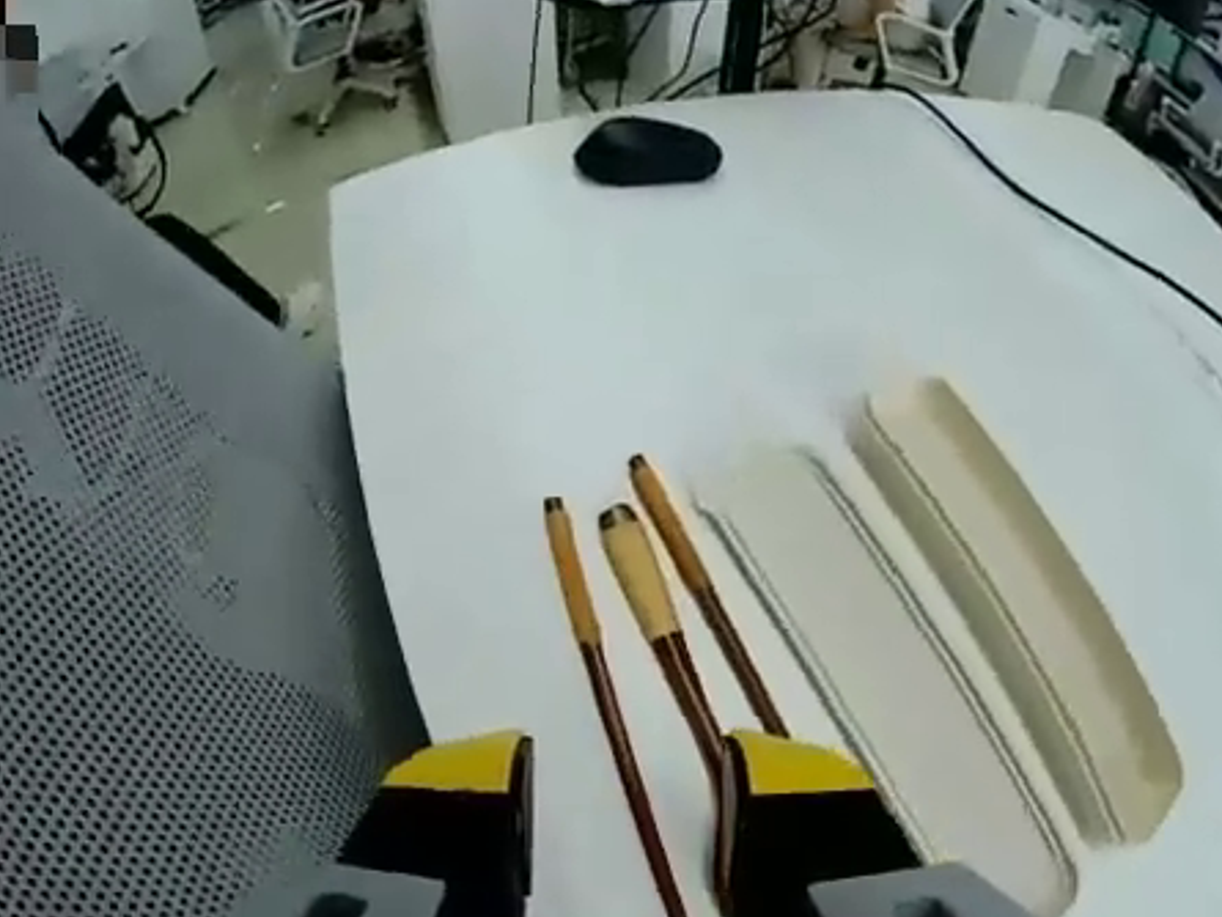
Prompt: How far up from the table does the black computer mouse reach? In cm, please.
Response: 3.0 cm

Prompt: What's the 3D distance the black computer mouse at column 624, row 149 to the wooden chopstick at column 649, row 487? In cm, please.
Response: 24.9 cm

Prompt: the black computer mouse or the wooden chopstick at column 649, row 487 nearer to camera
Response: The wooden chopstick

